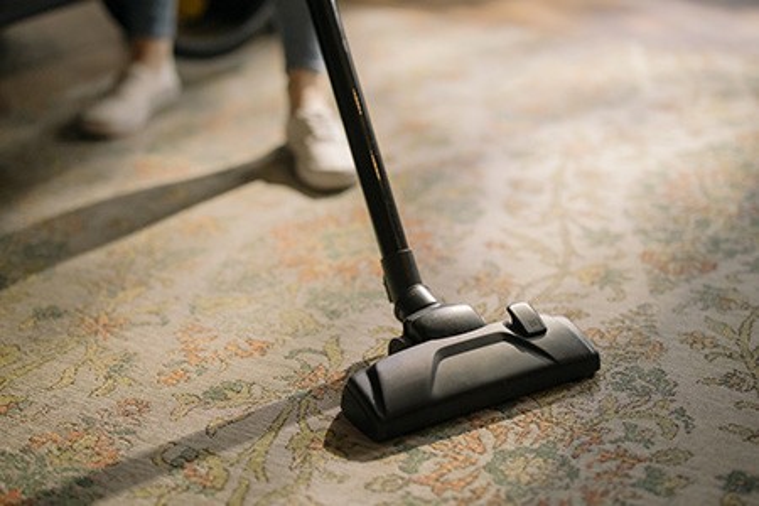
**Question:** Which lies at a shorter distance from the camera: the black plastic housing or the white sneaker located at (132, 100)?
**Answer:** black plastic housing

**Question:** Which lies at a shorter distance from the camera: the spot at pixel (481, 430) or the spot at pixel (34, 88)?
**Answer:** spot at pixel (481, 430)

**Question:** Which lies at a shorter distance from the camera: the spot at pixel (528, 427) or the spot at pixel (522, 193)?
**Answer:** spot at pixel (528, 427)

**Question:** Say how far the white sneaker located at (132, 100) is from the black plastic housing located at (462, 376). Give it in meters.
**Answer:** 1.03

